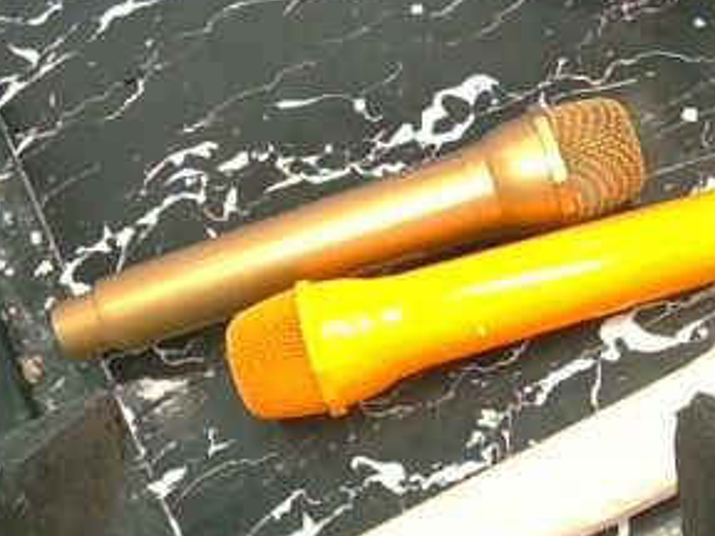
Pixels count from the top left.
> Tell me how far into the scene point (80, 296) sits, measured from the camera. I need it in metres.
0.385 m
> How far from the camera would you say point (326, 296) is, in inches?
13.3 in
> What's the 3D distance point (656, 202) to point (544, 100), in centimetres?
6.9 cm
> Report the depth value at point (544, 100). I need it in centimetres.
41.2 cm
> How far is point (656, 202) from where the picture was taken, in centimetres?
37.5 cm
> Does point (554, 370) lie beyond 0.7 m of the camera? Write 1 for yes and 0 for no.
0
